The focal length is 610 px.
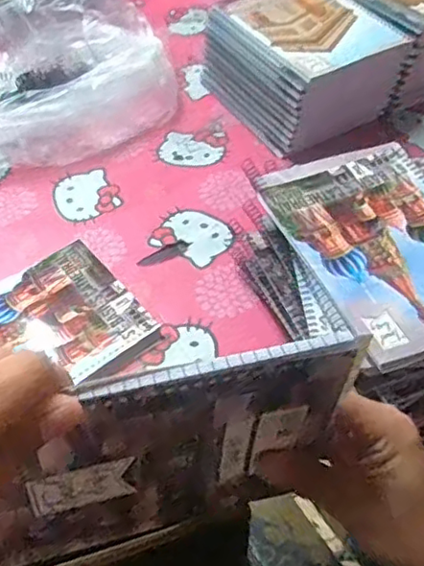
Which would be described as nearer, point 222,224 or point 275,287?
point 275,287

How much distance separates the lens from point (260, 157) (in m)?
0.732

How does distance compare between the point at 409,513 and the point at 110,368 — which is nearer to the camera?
the point at 409,513

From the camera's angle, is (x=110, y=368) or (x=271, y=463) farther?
(x=110, y=368)

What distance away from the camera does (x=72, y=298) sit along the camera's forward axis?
0.600 meters

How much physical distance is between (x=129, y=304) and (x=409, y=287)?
0.841 feet

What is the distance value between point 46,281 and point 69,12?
389 mm

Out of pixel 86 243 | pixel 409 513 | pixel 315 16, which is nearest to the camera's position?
pixel 409 513

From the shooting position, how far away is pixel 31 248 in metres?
0.657

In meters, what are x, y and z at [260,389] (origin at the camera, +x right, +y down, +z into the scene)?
(0.021, 0.047, 0.274)

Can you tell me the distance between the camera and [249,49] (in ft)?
2.297

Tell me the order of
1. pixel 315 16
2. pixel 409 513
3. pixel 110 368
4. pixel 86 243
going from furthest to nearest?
pixel 315 16 → pixel 86 243 → pixel 110 368 → pixel 409 513

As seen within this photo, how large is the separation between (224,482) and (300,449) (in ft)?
0.145

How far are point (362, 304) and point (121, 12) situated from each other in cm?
53.4

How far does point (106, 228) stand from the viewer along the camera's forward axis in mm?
671

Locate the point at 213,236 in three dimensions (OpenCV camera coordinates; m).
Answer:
(0.001, -0.051, 0.658)

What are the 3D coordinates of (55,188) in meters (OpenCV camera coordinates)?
(-0.186, -0.112, 0.713)

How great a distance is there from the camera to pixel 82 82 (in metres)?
0.702

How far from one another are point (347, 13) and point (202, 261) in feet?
1.176

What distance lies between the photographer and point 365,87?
28.75 inches

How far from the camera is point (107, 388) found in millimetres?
248

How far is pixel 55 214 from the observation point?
68.6cm

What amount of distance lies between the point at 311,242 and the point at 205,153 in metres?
0.278
